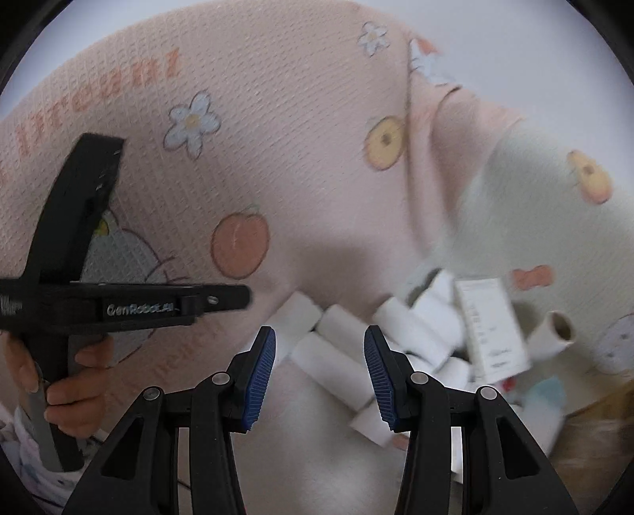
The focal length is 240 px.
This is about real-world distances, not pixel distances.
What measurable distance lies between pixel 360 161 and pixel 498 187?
16.4cm

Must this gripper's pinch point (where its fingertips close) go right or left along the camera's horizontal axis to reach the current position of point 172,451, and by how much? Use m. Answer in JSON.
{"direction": "left", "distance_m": 0.050}

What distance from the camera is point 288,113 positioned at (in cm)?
20.7

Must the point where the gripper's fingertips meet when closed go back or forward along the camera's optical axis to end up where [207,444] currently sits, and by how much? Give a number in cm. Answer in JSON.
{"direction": "back", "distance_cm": 8.2}

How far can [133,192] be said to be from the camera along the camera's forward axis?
0.154 m

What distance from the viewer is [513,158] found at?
0.544 feet

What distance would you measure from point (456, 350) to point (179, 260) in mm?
299

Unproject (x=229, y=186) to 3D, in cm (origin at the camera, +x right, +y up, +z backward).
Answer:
(-8.1, 7.5, -20.5)

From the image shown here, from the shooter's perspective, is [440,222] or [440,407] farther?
[440,222]

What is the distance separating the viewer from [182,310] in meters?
0.103

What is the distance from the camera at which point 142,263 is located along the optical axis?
179 millimetres

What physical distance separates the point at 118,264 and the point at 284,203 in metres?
0.175

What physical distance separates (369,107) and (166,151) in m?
0.232

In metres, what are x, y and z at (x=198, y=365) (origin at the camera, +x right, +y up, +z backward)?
(-0.135, -0.110, -0.237)

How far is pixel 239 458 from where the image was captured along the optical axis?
0.202 metres

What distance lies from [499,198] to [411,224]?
0.410 feet

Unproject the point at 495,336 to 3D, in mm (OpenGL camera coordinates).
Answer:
(194, -75, -209)

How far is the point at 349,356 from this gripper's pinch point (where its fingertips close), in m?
0.133

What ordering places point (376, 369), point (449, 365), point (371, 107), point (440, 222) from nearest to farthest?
1. point (376, 369)
2. point (449, 365)
3. point (371, 107)
4. point (440, 222)

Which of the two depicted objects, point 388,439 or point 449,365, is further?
point 449,365

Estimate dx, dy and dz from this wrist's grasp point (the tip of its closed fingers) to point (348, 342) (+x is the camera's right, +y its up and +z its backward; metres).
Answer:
(0.031, -0.043, -0.122)

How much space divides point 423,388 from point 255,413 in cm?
6.0

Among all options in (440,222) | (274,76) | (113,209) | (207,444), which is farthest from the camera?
(440,222)

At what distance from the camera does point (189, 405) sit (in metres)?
0.065

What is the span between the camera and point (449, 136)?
21.0 centimetres

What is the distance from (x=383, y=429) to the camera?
18.6cm

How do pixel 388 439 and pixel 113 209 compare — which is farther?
pixel 388 439
